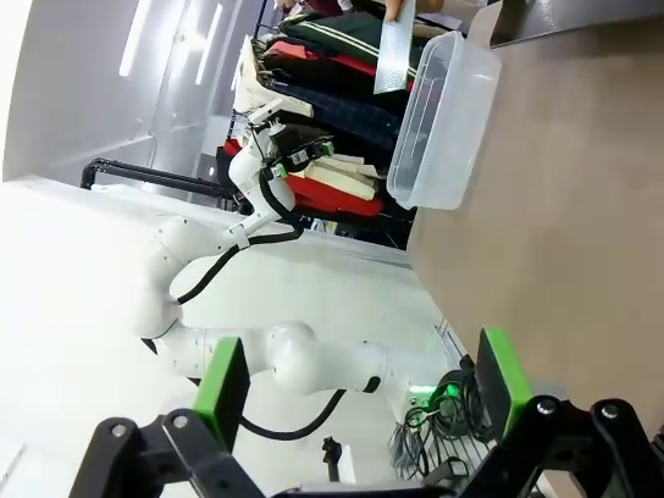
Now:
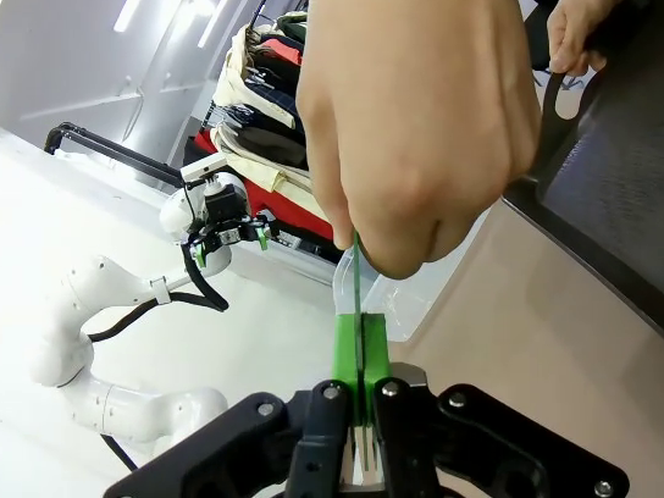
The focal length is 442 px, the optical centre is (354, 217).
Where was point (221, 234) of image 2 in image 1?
[292, 157]
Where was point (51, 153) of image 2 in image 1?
[88, 188]
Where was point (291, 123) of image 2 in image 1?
[309, 112]
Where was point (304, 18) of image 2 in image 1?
[303, 17]
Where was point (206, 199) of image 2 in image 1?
[272, 138]
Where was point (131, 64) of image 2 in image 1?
[139, 106]
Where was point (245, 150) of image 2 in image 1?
hidden
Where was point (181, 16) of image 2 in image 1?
[176, 54]
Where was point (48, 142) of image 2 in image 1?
[83, 179]
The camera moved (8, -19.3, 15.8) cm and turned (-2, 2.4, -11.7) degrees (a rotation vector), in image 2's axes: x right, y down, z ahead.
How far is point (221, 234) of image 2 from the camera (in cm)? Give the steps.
In image 1: (292, 157)
Lens distortion: small
Corrected for the turn = (292, 157) rotated by (2, -2.4, 11.7) degrees = (288, 127)
Parallax in y = 127 − 234 = -107 px
Pixels from centre = 127 − 217 = -90 px
Depth = (focal length × move down − pixels from centre × move ahead) ÷ parallax = (442 × (-19.3) − (-90) × 15.8) ÷ (-107) = (-8530.6 − (-1422)) ÷ (-107) = -7108.6 ÷ (-107) = 66.4 cm
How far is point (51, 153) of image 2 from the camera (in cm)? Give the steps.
In image 1: (88, 188)
Lens distortion: too large to triangulate
Depth ≈ 179.9 cm
